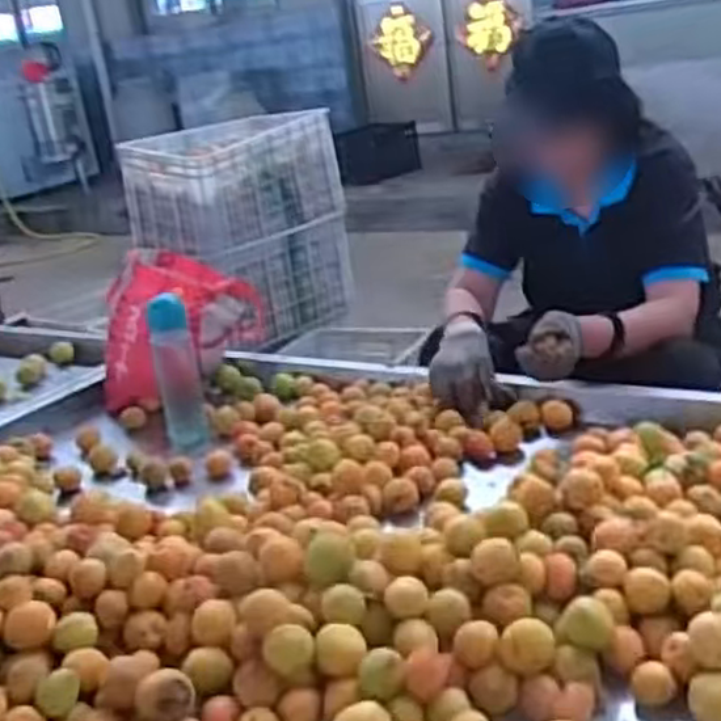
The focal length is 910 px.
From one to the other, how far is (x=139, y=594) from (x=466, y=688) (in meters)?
0.334

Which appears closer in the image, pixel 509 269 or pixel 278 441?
pixel 278 441

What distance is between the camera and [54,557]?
0.956 m

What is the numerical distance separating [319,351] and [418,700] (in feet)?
5.664

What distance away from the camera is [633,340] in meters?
1.377

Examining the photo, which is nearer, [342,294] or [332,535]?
[332,535]

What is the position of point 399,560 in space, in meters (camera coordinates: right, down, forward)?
(0.038, 0.198, 0.909)

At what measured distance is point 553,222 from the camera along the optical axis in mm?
1639

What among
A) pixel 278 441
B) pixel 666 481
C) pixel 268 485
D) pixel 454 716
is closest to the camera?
pixel 454 716

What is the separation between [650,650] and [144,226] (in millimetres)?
1861

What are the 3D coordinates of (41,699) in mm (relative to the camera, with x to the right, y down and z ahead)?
(-281, 298, 813)

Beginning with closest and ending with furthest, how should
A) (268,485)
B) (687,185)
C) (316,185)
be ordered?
(268,485) → (687,185) → (316,185)

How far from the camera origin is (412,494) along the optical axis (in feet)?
3.860

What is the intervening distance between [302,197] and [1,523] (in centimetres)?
149.5

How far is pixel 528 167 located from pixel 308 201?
38.70 inches

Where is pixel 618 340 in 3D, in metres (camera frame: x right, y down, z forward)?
(0.388, -0.031, 1.375)

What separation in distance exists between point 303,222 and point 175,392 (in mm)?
1077

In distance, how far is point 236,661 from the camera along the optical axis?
857 millimetres

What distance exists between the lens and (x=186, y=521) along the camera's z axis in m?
1.129

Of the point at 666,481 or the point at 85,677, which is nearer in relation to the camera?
the point at 85,677

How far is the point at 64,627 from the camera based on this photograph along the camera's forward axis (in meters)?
0.873

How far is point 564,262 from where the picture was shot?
5.492 ft

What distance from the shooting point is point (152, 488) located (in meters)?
1.354
